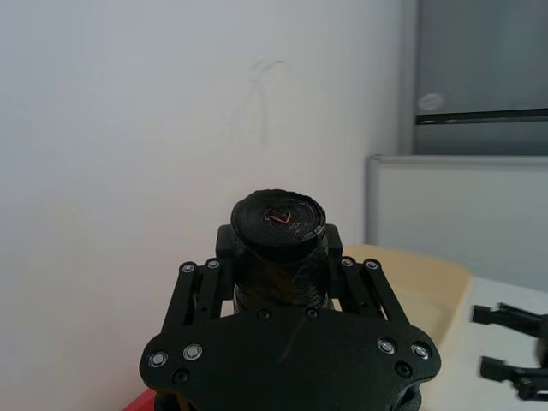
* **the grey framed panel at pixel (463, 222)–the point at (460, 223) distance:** 9 millimeters
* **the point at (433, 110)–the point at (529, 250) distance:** 541 millimeters
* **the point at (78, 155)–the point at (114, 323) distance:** 185 millimeters
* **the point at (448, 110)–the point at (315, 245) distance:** 1154 millimeters
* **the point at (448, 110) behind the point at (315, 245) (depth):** 953 millimeters
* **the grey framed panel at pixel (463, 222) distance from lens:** 855 millimeters
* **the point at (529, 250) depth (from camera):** 793 millimeters
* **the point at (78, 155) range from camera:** 332 millimeters
